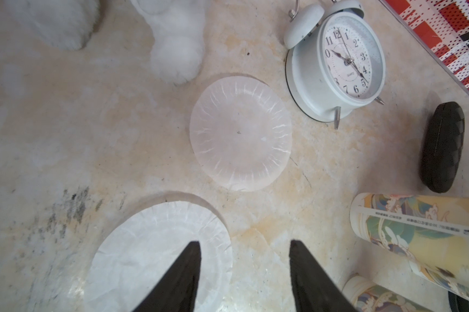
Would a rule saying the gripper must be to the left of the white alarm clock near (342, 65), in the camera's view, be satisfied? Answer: Yes.
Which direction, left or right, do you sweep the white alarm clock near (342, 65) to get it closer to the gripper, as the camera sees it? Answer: Left.
